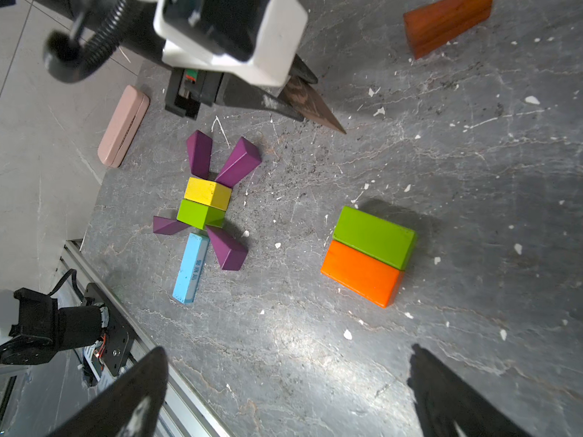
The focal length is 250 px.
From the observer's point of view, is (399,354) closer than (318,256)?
Yes

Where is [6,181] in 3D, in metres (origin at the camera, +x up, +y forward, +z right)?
(0.074, 0.526, -0.607)

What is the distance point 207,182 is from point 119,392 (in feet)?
0.915

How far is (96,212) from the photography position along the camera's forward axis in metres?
0.567

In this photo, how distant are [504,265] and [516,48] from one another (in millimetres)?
168

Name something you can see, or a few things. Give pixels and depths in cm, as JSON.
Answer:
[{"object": "orange block", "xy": [362, 278], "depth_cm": 20.1}]

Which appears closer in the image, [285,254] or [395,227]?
[395,227]

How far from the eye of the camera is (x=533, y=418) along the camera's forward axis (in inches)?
6.16

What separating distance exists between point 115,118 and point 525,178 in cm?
69.9

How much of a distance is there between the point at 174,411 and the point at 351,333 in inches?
10.28

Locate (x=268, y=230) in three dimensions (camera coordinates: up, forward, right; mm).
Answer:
(-13, 297, -28)

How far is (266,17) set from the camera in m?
0.091

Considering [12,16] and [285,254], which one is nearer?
[285,254]

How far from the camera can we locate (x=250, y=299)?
291 millimetres

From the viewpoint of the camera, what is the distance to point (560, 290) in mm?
161

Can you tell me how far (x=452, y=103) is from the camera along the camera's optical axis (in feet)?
0.719

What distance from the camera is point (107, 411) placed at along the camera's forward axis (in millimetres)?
65

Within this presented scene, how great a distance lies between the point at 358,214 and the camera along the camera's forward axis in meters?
0.213
